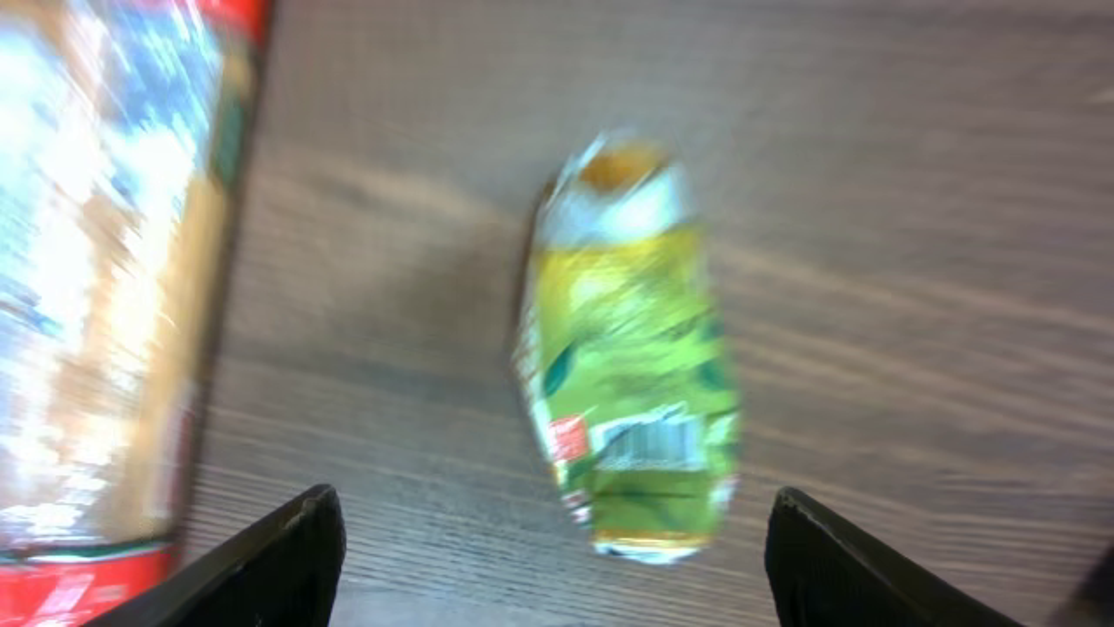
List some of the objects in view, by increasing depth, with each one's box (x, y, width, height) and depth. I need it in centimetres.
- green snack packet: [513, 138, 227, 426]; 17.7 cm
- clear plastic food package: [0, 0, 268, 625]; 17.7 cm

